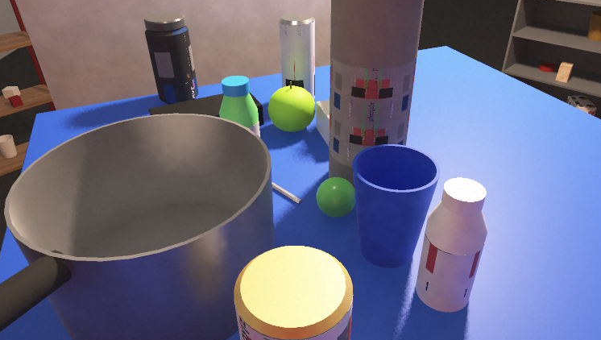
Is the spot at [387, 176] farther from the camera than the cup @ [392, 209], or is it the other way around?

The spot at [387, 176].

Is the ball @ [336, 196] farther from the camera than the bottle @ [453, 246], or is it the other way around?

The ball.

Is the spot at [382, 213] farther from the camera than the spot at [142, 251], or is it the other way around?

The spot at [142, 251].

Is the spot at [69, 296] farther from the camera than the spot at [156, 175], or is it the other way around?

The spot at [156, 175].

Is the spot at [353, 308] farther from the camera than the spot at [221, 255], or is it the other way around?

The spot at [353, 308].

